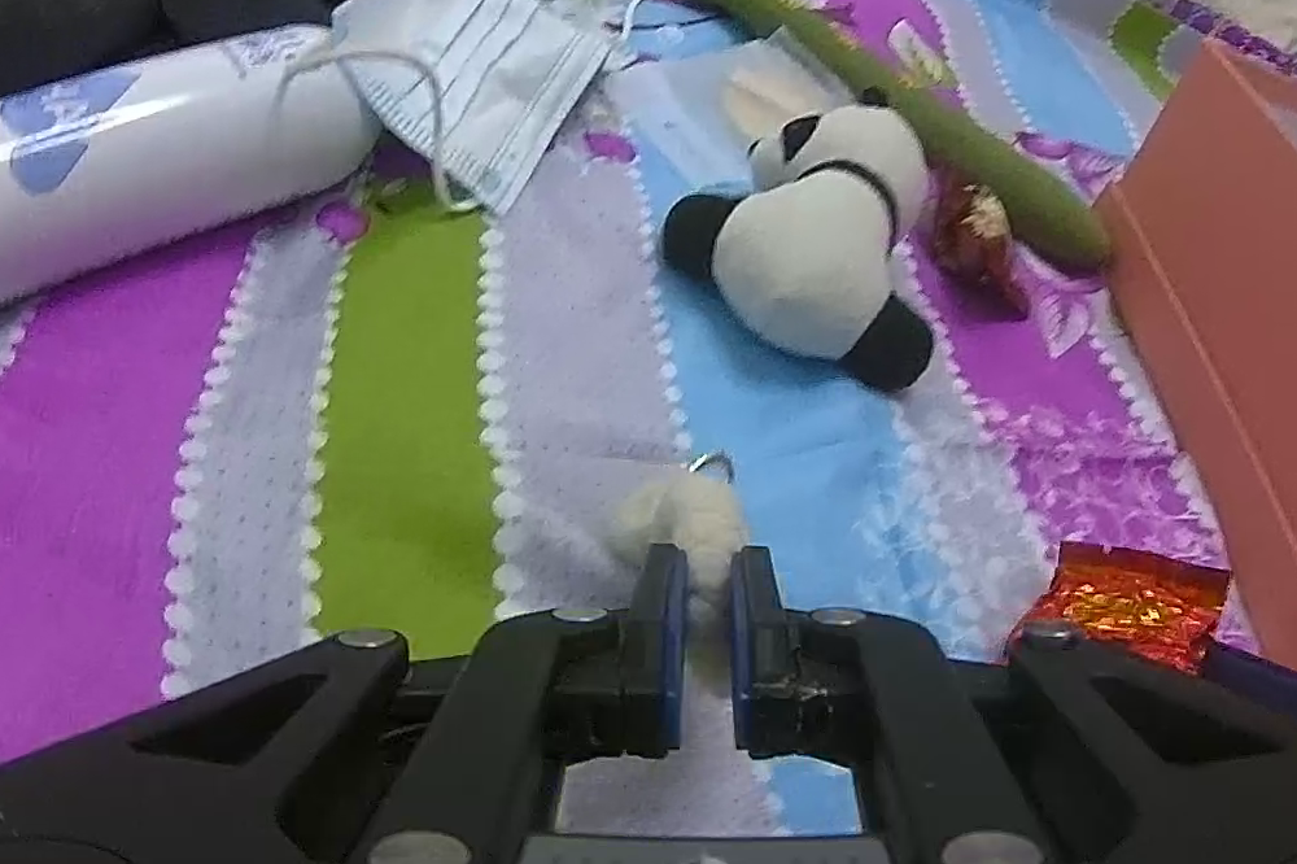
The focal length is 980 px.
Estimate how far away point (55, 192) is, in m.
0.224
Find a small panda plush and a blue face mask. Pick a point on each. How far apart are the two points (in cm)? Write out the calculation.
Small panda plush: at (800, 252), depth ~ 29.8 cm
Blue face mask: at (476, 47), depth ~ 34.6 cm
Difference across the image ~ 14.2 cm
Depth difference = 34.6 - 29.8 = 4.8 cm
Straight-line distance = sqrt(difference across the image**2 + depth difference**2) = sqrt(14.2**2 + 4.8**2) = 15.0 cm
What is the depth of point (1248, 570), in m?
0.302
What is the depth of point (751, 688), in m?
0.101
